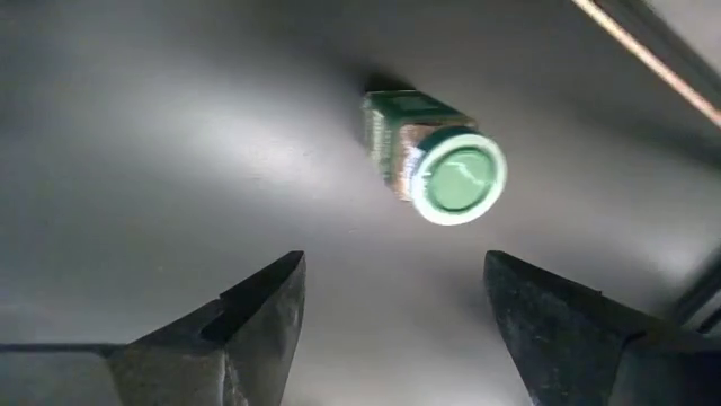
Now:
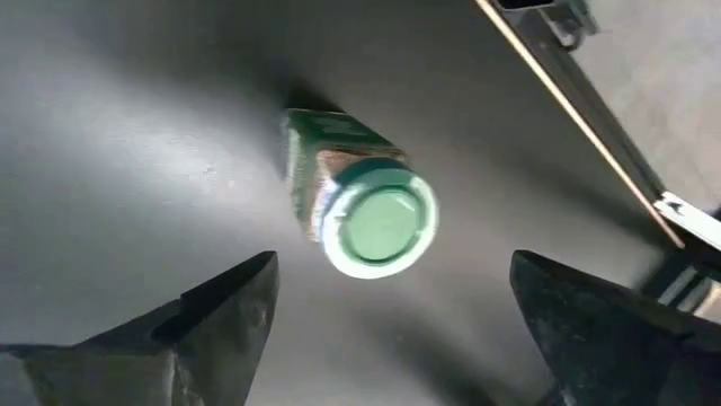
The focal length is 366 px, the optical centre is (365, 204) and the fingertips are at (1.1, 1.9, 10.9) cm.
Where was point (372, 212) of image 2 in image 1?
[450, 170]
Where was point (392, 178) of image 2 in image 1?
[464, 142]
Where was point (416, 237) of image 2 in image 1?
[488, 188]
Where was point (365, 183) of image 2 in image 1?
[442, 148]
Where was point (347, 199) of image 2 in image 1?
[429, 162]
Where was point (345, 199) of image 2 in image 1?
[427, 162]
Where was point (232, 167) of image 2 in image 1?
[325, 147]
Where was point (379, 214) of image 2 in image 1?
[456, 172]
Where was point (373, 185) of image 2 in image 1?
[449, 149]
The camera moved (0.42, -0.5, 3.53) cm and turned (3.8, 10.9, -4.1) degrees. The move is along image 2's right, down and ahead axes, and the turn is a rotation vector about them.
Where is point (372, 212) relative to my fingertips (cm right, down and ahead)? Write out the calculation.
In image 1: (450, 170)
Lens distortion: small
Corrected for the turn = (450, 170) rotated by (-3.8, -10.9, 4.1) degrees = (380, 199)
Disparity in y = 199 - 212 = -13 px
Pixels from centre = 199 - 204 = -5 px
Depth = (focal length × move down - pixels from centre × move ahead) / disparity = (366 × (-0.5) - (-5) × 3.53) / (-13) = (-183 - (-17.65)) / (-13) = -165.35 / (-13) = 12.7 cm
Right of the camera = (x - centre x) × depth / focal length = (372 - 365) × 12.7 / 366 = 0.2 cm
Down from the camera = (y - centre y) × depth / focal length = (212 - 204) × 12.7 / 366 = 0.3 cm
Offset = (right, down, depth) - fingertips = (0.2, 0.3, 12.7) - (1.1, 1.9, 10.9) = (-0.9, -1.6, 1.8) cm
Between the fingers? no
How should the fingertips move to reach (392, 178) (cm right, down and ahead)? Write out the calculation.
In image 1: (464, 142)
Lens distortion: small
Corrected for the turn = (464, 142) rotated by (-3.8, -10.9, 4.1) degrees = (395, 173)
Disparity in y = 173 - 178 = -5 px, too small to triangulate
Estimated depth ≈ 12.4 cm
Right of the camera = (x - centre x) × depth / focal length = (392 - 365) × 12.4 / 366 = 0.9 cm
Down from the camera = (y - centre y) × depth / focal length = (178 - 204) × 12.4 / 366 = -0.9 cm
Offset = (right, down, depth) - fingertips = (0.9, -0.9, 12.4) - (1.1, 1.9, 10.9) = (-0.2, -2.8, 1.5) cm
Between the fingers? no
